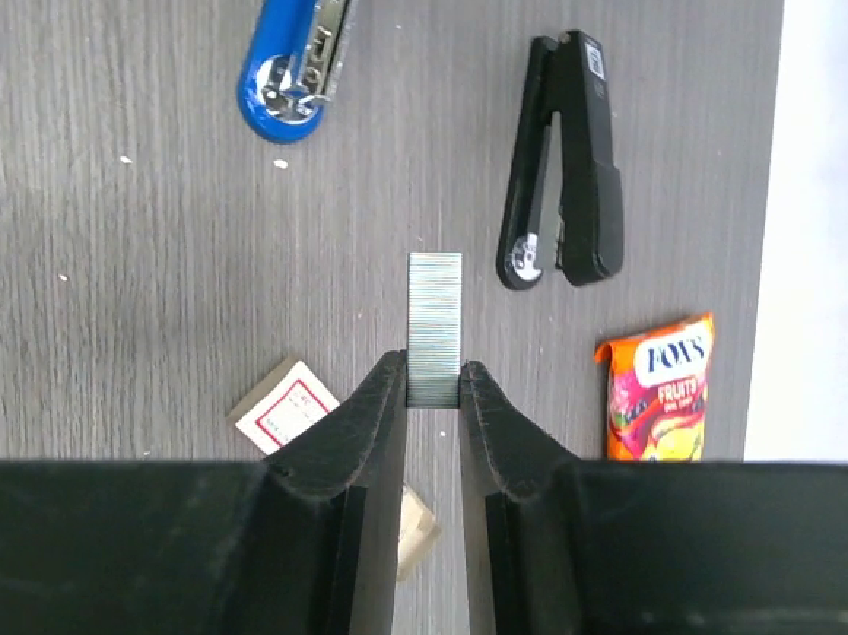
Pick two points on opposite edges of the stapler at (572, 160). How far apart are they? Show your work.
Real size ≈ 5.9 cm
Endpoints: (513, 160), (612, 160)
Apparent size = 612 − 513 = 99 px
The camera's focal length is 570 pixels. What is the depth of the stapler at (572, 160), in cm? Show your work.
Distance = focal length × real size / apparent size = 570 × 5.9 / 99 = 34.0 cm
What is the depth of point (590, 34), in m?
0.38
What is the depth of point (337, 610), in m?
0.06
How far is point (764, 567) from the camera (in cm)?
3.0
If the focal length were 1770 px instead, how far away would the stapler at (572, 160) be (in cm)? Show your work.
Distance = focal length × real size / apparent size = 1770 × 5.9 / 99 = 105.5 cm
